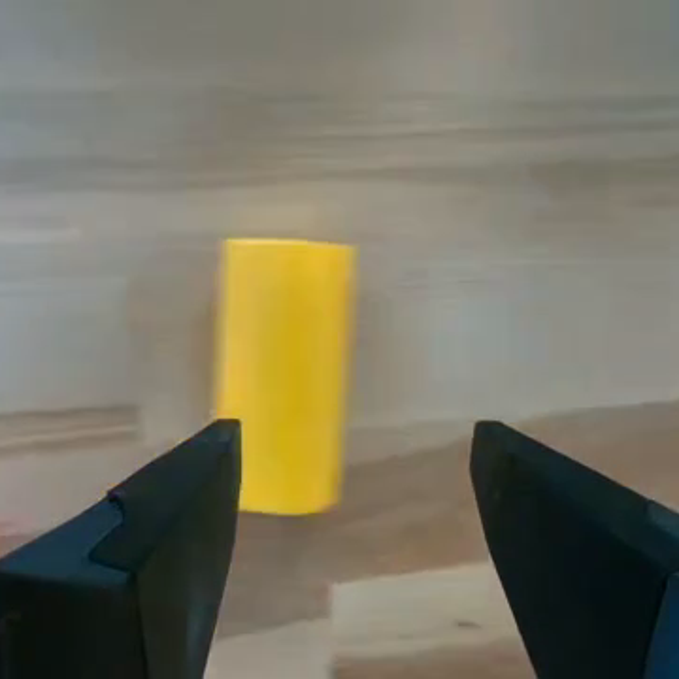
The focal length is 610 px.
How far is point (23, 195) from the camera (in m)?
0.14
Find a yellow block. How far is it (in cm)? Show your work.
Position in the image: (283, 276)
Opposite edges: (272, 511), (289, 240)
Size in pixels = √((289 - 272)² + (511 - 240)²) = 272 px
Real size ≈ 6.0 cm
Depth = focal length × real size / size in pixels = 610 × 6.0 / 272 = 13.5 cm
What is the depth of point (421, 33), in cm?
15.5
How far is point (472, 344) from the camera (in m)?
0.17
